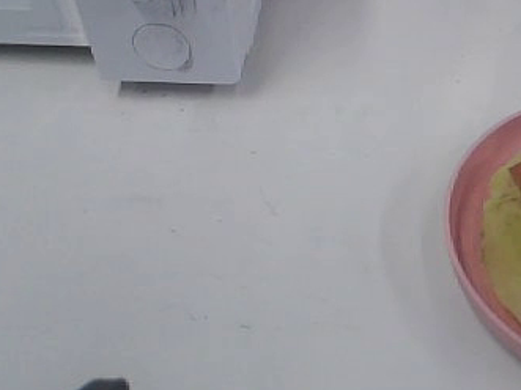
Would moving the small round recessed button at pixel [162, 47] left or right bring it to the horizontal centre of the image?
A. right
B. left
A. right
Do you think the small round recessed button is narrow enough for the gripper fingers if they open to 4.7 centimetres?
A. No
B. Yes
B. Yes
